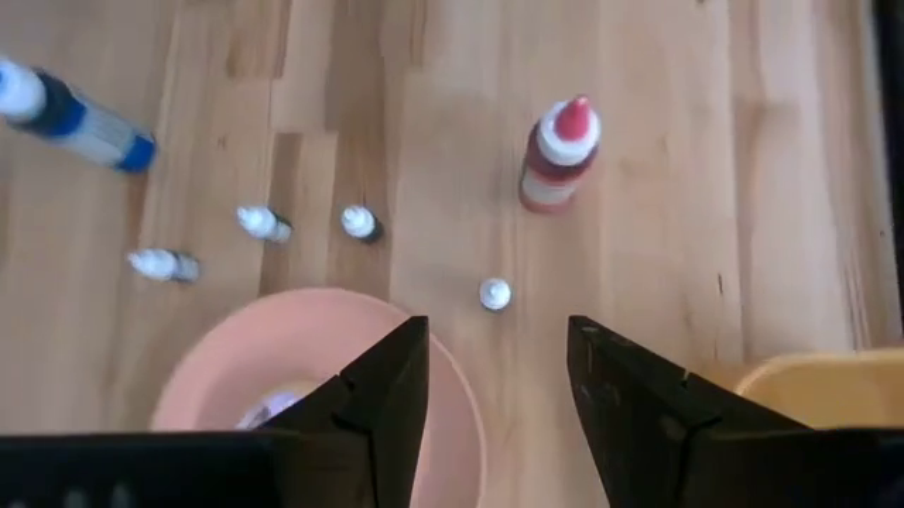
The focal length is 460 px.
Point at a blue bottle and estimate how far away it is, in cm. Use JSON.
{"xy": [71, 115], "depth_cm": 25.3}
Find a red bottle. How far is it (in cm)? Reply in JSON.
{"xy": [555, 153], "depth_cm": 21.2}
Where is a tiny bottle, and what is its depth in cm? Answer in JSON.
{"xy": [493, 294], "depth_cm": 24.9}
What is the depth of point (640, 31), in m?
0.32
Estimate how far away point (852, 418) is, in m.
0.27
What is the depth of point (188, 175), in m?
0.32
